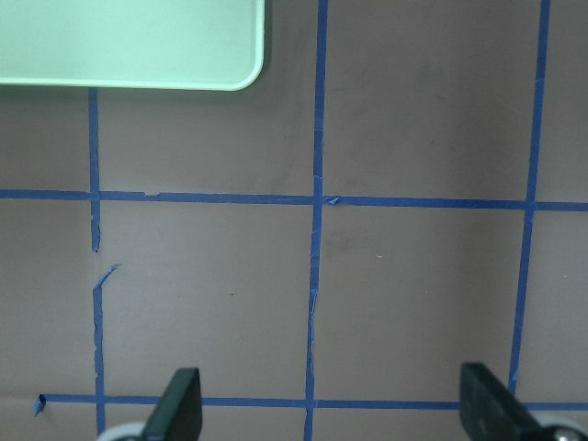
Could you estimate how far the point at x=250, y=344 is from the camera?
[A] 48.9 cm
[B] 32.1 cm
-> [A]
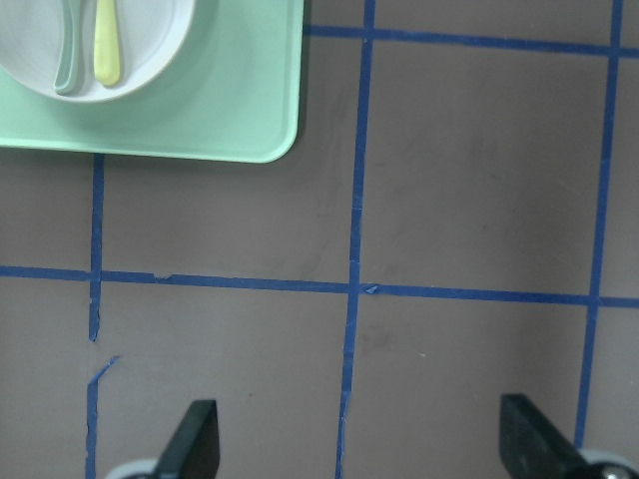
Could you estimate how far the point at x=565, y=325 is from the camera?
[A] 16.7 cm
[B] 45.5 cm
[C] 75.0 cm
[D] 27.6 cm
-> [B]
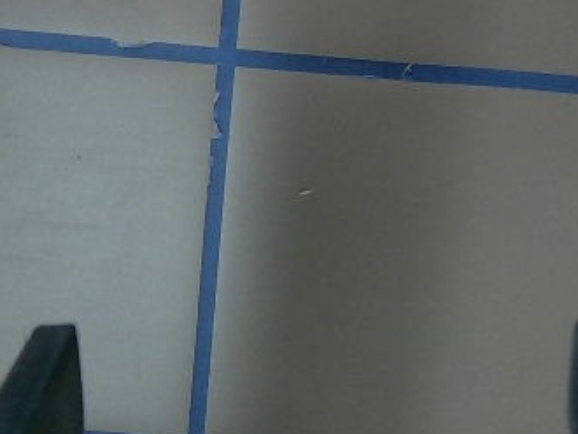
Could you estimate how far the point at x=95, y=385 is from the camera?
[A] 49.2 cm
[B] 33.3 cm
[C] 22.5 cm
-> [A]
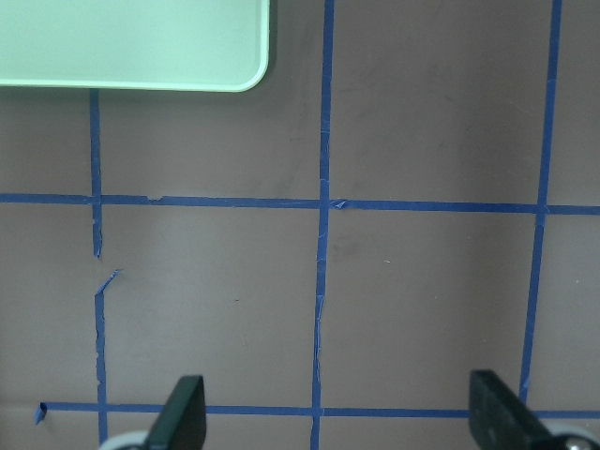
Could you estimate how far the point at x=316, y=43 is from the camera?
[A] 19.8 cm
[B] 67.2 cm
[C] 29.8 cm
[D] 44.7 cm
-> [D]
